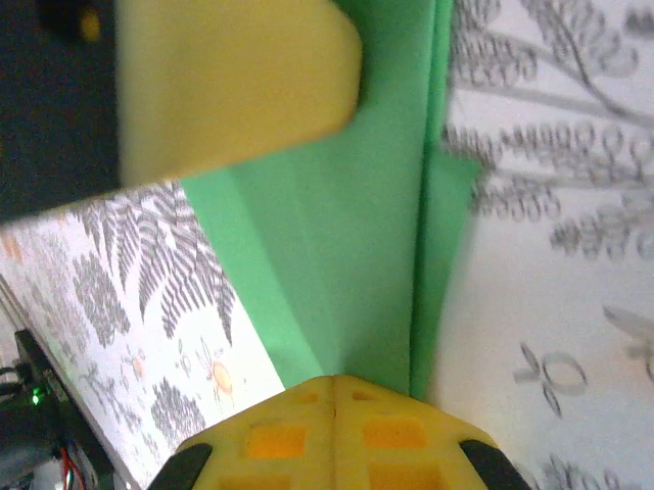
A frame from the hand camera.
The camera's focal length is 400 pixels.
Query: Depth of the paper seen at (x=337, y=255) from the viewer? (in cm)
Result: 8.2 cm.
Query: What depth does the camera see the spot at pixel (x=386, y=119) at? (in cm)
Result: 6.8 cm.
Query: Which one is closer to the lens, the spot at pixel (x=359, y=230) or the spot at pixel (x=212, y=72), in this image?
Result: The spot at pixel (x=212, y=72).
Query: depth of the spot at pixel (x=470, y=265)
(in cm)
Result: 6.6 cm.
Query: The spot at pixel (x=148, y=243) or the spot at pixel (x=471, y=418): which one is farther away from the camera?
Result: The spot at pixel (x=148, y=243).
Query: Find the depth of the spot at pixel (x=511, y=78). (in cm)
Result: 5.5 cm.
